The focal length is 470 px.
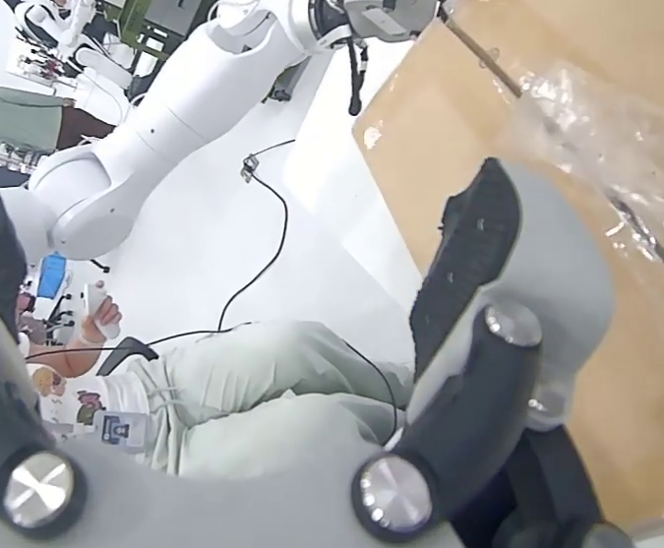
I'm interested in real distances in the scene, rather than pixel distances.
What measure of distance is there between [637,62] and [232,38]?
1.112 ft

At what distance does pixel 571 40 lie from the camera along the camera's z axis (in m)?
0.28

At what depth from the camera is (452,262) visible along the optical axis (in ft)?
0.32

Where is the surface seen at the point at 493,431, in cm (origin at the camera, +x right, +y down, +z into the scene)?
(2.1, 2.1, 7.1)

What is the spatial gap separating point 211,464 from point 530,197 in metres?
0.94

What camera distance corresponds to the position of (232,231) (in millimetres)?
2197

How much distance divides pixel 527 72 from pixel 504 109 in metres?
0.03

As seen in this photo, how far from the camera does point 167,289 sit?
2.61m

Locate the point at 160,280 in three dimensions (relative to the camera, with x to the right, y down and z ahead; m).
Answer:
(-1.022, 0.064, 2.709)

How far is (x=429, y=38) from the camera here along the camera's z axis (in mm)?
369

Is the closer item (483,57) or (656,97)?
(656,97)

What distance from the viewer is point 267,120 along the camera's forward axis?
218.1 cm

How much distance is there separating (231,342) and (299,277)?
77.9cm

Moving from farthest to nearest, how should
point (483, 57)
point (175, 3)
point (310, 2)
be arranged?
point (175, 3) → point (310, 2) → point (483, 57)

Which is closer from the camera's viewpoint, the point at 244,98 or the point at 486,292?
the point at 486,292

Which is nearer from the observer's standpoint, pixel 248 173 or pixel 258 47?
pixel 258 47

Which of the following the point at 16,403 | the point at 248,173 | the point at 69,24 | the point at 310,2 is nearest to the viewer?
the point at 16,403

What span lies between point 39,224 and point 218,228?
1.90 meters

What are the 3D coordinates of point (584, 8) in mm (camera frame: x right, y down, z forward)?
(150, -153, 273)

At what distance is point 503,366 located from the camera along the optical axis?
0.08 metres

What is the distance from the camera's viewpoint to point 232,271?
2127mm

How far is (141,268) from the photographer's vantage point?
9.840 ft

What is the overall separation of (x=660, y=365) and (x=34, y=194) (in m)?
0.51
